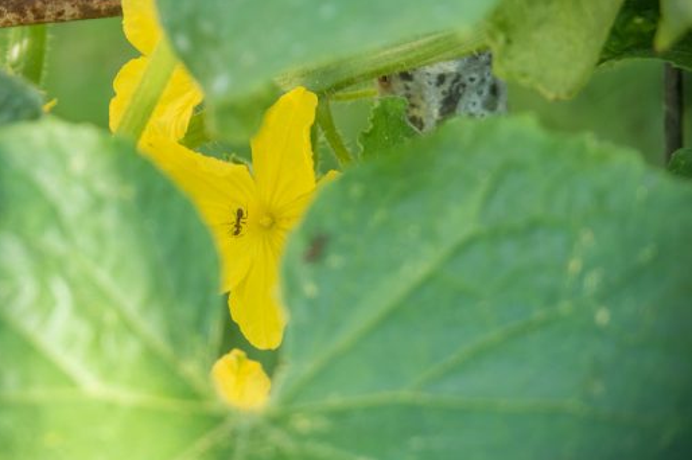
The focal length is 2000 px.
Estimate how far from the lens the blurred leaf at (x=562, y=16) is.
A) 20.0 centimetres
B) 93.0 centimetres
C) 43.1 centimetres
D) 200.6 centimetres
C)
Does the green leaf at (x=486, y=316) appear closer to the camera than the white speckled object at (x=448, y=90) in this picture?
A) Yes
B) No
A)
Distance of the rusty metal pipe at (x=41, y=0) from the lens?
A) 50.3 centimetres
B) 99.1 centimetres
A)
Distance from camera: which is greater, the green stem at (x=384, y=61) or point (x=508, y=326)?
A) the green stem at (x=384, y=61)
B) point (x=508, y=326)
A)
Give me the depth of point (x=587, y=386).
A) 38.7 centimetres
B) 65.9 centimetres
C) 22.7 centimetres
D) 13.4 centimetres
A)
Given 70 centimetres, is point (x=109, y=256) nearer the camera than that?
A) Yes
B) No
A)
